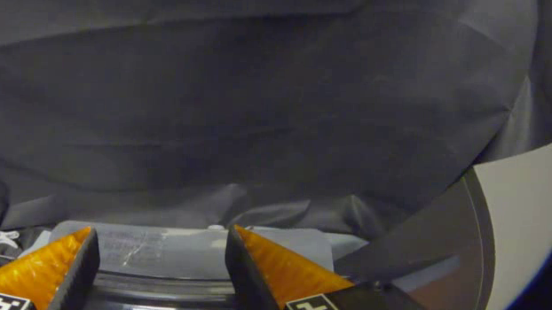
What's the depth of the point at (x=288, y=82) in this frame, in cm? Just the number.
50.0

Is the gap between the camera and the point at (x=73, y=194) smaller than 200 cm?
Yep

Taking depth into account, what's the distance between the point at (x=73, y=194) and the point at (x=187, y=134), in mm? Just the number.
527

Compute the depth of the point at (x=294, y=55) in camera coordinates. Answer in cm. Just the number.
44.3

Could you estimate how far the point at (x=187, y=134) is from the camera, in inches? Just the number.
22.3

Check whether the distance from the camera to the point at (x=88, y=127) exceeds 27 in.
Nope

